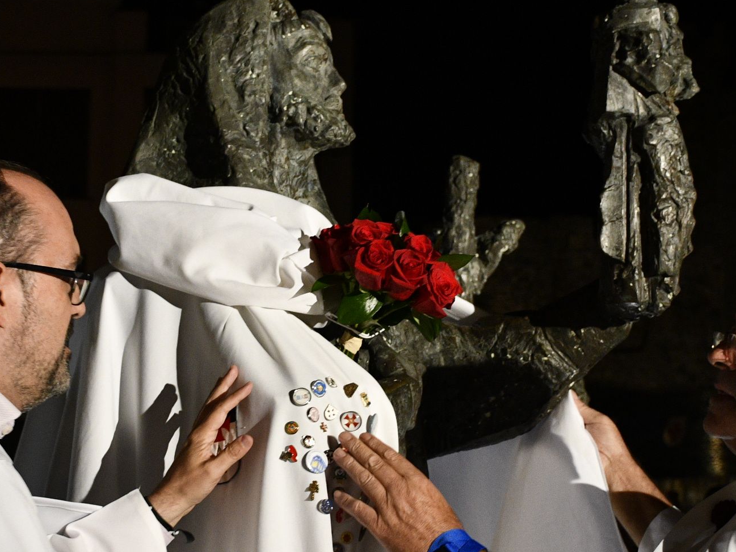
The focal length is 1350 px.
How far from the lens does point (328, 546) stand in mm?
2777

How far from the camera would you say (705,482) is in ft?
47.2

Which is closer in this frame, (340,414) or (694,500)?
(340,414)

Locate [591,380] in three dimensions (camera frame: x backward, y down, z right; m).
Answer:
(-15.15, 1.17, 2.48)

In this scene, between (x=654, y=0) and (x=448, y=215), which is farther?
(x=448, y=215)

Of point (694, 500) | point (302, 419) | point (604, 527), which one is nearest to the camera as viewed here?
point (302, 419)

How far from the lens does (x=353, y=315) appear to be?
113 inches

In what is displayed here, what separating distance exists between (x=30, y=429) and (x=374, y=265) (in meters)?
0.93

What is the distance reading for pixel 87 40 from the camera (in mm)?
20756

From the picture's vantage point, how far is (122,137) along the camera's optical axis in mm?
20598

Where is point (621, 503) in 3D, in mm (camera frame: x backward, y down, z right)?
(-3472, 582, 647)

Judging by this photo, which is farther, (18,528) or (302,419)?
(302,419)

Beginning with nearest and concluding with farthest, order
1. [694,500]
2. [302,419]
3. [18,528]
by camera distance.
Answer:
[18,528] → [302,419] → [694,500]

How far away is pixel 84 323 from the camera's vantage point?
2.98 meters

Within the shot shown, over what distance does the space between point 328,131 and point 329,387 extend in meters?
0.67

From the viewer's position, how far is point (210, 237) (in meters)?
2.84

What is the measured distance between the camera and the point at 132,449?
113 inches

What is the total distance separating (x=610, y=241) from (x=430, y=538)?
0.79m

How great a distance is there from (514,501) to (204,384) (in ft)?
3.12

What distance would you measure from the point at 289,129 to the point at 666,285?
933 millimetres

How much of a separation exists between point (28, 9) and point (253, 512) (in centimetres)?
1940

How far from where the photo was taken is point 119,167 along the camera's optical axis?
19.7 meters

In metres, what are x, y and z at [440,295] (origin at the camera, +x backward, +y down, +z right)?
(-2.87, 0.04, 0.15)
